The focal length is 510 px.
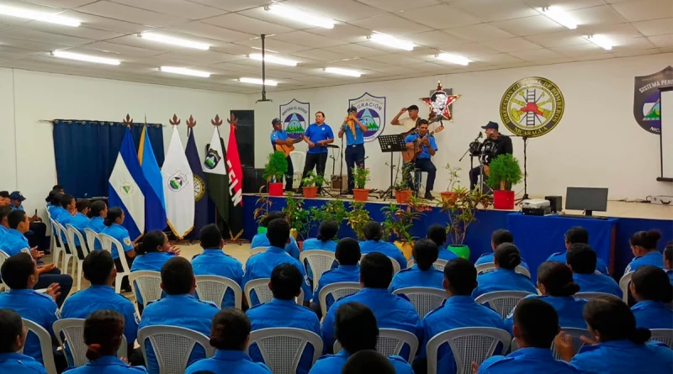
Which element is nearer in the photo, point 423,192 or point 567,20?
point 567,20

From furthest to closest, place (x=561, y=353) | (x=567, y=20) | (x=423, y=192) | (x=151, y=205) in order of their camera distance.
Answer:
(x=423, y=192)
(x=151, y=205)
(x=567, y=20)
(x=561, y=353)

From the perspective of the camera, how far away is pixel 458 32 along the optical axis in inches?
268

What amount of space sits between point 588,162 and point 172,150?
7.41 m

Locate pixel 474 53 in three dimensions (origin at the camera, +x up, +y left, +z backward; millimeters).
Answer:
(2193, -2269, -8305)

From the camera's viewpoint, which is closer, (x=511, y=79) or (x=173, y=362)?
(x=173, y=362)

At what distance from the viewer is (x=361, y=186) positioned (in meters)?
8.29

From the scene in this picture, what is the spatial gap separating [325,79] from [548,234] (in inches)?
253

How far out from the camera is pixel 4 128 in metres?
8.84

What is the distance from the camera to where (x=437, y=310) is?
2.67 m

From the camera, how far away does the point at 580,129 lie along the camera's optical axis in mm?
9203

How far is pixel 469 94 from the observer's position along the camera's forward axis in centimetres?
1023

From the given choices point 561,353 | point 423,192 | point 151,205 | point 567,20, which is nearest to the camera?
point 561,353

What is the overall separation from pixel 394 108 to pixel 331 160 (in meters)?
2.00

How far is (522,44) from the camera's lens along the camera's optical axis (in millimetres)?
7598

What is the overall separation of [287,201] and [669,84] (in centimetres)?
658

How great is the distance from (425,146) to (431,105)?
188 cm

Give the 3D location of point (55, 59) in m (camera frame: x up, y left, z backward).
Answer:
(2.08, 4.57, -8.25)

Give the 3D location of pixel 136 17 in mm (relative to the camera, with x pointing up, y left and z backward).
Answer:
(1941, 2282, -5785)

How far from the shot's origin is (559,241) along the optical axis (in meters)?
6.01

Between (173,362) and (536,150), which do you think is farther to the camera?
(536,150)

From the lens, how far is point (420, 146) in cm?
877

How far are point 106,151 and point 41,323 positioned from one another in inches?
306
